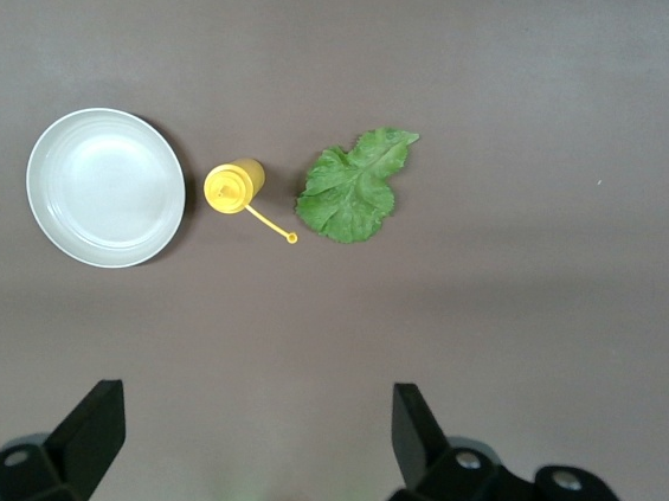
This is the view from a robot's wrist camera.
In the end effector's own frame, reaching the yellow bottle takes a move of 4 centimeters left, 7 centimeters up and 28 centimeters forward.
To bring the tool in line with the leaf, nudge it right.
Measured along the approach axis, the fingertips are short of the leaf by 42 centimeters.
